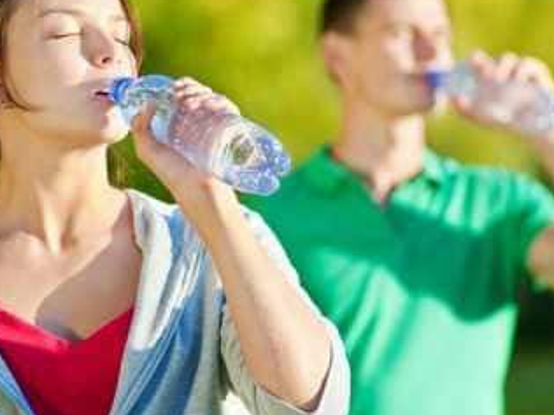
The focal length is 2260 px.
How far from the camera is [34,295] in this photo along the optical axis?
2969mm

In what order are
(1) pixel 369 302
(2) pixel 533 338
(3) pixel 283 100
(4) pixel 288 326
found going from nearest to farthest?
(4) pixel 288 326 < (1) pixel 369 302 < (3) pixel 283 100 < (2) pixel 533 338

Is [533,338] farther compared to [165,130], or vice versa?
[533,338]

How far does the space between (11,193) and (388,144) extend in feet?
6.07

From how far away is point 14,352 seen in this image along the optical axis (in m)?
2.90

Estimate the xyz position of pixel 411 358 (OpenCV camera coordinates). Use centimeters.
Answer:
(26, 30, 447)

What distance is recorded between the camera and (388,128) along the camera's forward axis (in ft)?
15.8

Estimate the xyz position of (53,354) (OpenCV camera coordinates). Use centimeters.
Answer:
(-29, 19, 289)

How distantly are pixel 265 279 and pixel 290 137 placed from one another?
1284cm

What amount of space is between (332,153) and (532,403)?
13.3 m

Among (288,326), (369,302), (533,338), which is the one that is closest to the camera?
(288,326)

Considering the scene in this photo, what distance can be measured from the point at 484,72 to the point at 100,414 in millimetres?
1880

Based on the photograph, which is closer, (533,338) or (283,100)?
(283,100)

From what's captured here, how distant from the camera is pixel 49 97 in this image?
2947 millimetres

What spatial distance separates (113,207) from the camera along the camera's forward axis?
9.98ft

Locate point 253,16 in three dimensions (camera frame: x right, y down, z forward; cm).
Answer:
(-16, -126, 1487)

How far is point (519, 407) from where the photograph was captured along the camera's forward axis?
17624 millimetres

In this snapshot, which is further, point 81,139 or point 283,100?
point 283,100

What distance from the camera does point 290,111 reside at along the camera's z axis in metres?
15.5

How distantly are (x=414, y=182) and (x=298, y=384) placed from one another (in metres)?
2.09

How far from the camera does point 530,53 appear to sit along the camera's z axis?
18524mm

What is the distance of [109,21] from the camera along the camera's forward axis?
295 centimetres

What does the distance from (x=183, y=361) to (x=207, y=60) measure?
12151 millimetres
